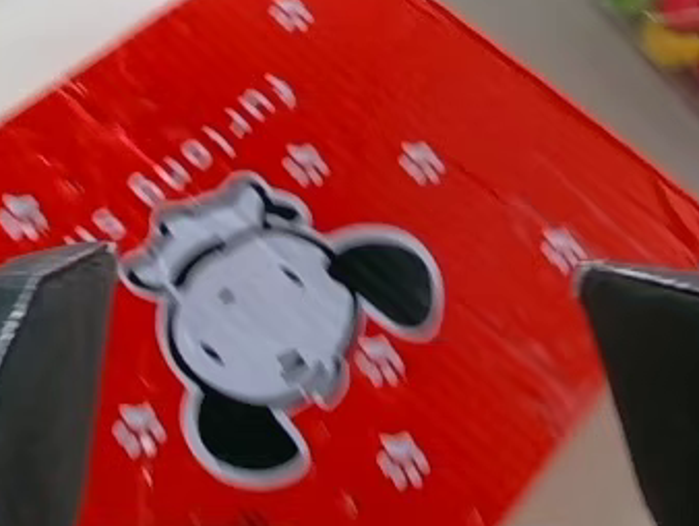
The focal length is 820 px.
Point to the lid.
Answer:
(238, 301)

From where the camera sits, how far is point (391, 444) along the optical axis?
0.17 metres

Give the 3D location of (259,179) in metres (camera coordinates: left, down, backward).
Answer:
(0.023, -0.021, -0.206)

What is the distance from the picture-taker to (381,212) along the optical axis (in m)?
0.20

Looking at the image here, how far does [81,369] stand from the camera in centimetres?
8.7

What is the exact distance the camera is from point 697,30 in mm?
330

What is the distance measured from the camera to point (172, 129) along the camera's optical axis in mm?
211

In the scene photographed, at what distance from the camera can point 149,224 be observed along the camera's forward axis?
0.644ft

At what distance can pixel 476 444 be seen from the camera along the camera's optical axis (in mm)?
176

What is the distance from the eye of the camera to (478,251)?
19.8 centimetres
